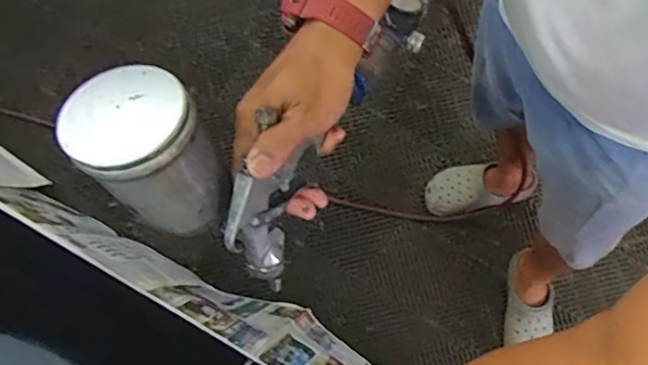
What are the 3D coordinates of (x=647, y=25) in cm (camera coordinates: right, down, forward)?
(18.6, -9.1, 29.7)

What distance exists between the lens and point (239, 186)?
1.315 feet

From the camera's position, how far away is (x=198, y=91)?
154.9 cm

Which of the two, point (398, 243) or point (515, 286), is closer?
point (515, 286)

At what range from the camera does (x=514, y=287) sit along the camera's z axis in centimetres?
120.3

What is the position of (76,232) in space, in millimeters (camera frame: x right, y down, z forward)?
(-512, 111, 1223)

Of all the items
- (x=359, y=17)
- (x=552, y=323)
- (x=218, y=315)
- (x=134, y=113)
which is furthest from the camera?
(x=552, y=323)

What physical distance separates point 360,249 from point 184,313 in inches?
19.17

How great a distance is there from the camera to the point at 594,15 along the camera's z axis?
1.116ft

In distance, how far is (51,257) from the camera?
1.110 meters

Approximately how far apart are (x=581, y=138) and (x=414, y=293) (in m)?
0.816

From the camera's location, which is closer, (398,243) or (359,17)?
(359,17)

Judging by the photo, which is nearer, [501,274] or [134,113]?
[134,113]

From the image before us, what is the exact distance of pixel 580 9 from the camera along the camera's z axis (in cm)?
35.2

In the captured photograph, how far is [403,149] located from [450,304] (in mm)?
431

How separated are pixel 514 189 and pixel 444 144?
0.264 m

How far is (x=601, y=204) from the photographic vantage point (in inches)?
26.14

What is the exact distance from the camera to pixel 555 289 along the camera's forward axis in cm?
127.0

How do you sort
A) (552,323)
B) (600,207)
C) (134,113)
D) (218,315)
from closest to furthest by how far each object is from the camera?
(134,113)
(600,207)
(218,315)
(552,323)

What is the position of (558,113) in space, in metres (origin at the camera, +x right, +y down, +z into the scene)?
(0.294, -0.087, 0.652)

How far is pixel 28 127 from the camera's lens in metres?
1.673

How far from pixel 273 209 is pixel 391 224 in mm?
1006

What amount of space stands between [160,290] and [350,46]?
2.790 feet
